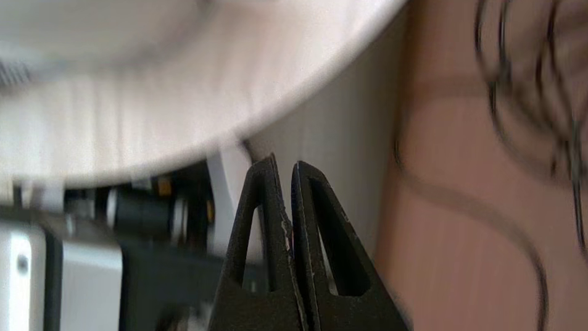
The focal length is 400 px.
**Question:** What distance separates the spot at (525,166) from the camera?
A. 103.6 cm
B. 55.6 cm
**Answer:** B.

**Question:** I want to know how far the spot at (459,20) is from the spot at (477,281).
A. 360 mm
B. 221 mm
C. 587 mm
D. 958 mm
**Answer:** A.

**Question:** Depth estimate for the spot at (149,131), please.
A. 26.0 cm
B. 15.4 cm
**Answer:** A.

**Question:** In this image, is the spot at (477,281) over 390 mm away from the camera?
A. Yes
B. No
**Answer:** A.

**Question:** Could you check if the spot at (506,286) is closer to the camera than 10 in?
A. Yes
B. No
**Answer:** B.

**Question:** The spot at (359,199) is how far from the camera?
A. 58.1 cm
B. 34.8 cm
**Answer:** A.

